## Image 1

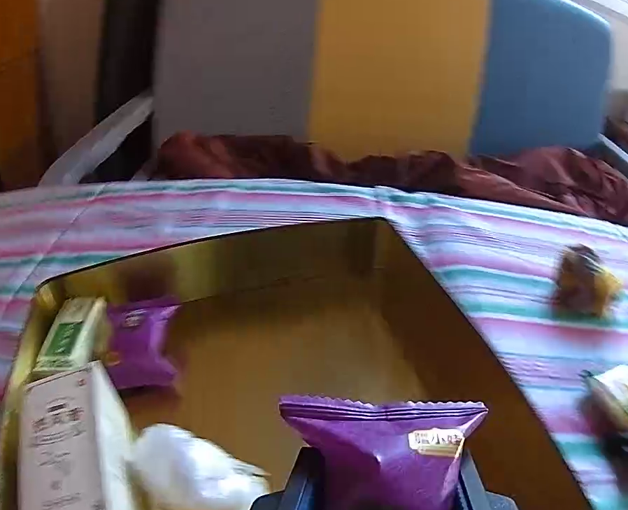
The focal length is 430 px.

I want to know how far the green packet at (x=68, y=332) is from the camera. 25.9 centimetres
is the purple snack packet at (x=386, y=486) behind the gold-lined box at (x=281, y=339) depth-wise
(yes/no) no
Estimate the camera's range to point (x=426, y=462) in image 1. 8.3 centimetres
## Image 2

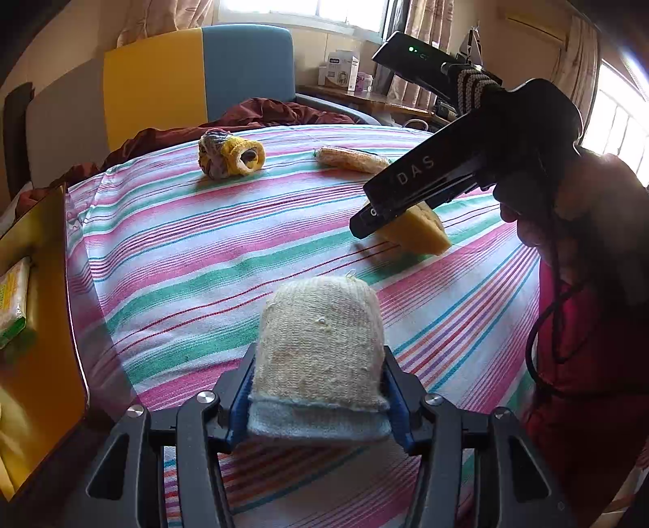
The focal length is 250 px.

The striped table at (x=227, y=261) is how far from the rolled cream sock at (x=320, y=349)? 10.9 centimetres
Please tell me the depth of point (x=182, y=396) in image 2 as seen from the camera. 10.1 centimetres
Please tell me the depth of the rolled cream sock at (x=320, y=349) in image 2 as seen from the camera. 8.5 centimetres
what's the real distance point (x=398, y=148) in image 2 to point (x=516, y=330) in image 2 39.9 centimetres
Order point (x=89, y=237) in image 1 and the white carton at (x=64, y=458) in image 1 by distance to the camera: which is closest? the white carton at (x=64, y=458) in image 1
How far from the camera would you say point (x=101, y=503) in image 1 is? 14.4 centimetres
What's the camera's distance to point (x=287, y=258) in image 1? 33.3 centimetres
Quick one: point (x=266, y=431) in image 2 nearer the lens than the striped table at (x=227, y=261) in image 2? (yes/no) yes
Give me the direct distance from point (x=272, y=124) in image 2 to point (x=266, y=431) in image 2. 64.7 centimetres
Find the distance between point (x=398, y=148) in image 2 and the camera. 41.5 centimetres
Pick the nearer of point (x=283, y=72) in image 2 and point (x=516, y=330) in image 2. point (x=516, y=330) in image 2
